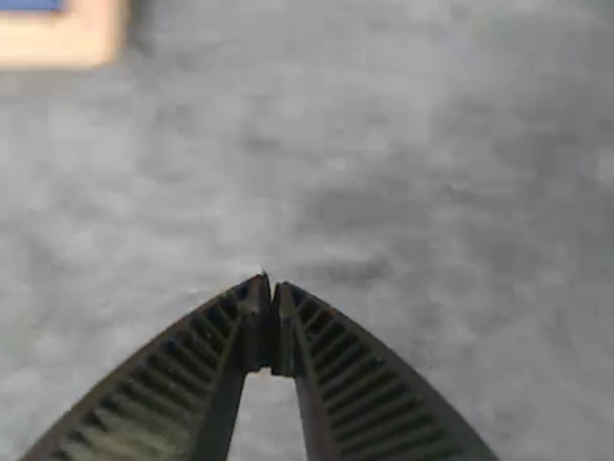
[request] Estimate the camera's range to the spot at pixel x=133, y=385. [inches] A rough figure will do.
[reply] about 4 inches
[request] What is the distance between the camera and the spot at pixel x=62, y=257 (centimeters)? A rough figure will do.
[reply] about 14 centimeters
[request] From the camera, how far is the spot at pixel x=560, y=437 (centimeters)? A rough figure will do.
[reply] about 16 centimeters
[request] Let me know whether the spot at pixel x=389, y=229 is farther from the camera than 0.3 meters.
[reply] nope
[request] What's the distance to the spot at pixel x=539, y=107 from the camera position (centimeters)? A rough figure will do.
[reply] about 14 centimeters
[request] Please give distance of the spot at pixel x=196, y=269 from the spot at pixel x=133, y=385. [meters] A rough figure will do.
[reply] about 0.05 meters
